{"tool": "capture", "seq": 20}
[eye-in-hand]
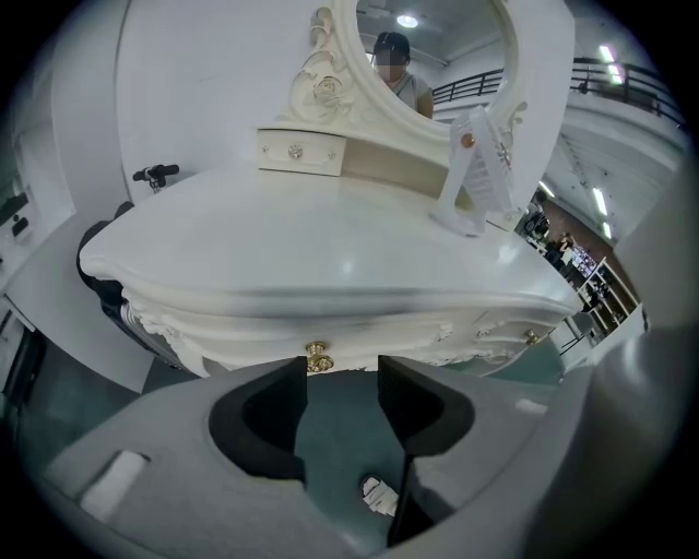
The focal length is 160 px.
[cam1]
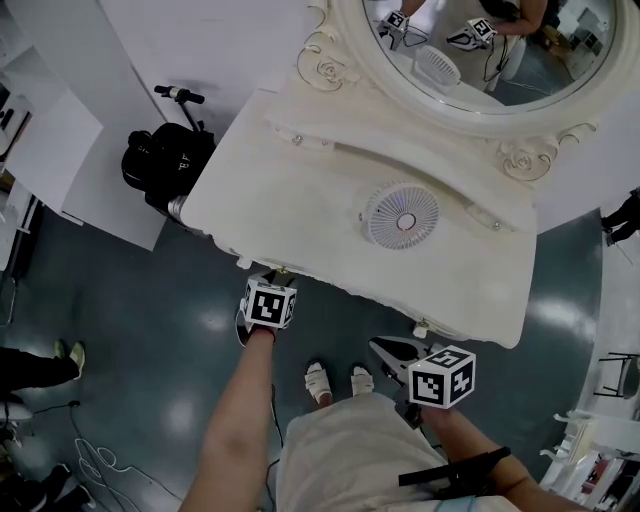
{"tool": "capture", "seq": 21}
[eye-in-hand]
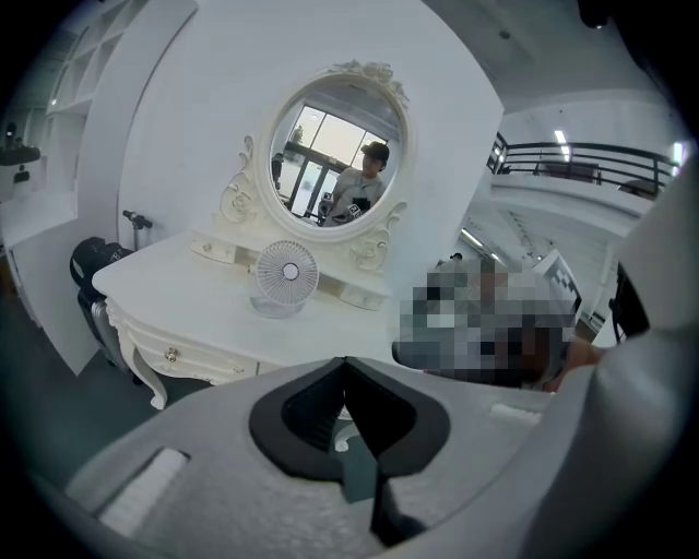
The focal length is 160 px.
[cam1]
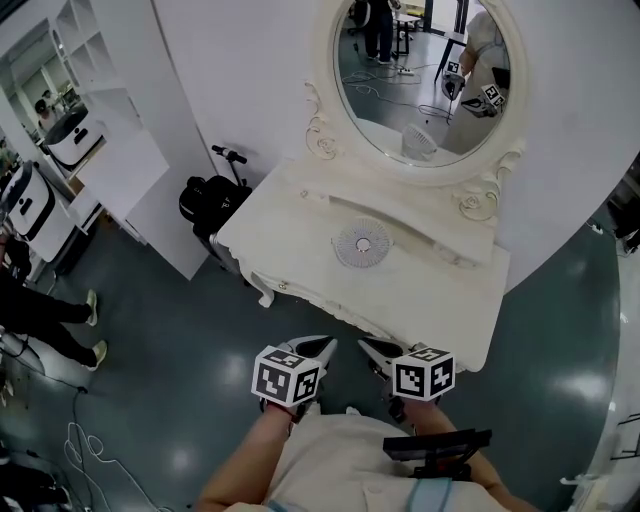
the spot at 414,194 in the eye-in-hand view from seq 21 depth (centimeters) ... 57.0
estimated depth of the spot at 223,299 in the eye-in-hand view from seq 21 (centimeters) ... 34.6
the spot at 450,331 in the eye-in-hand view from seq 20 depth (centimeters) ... 18.9
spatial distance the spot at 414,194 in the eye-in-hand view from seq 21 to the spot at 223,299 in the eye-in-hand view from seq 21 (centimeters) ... 71.0
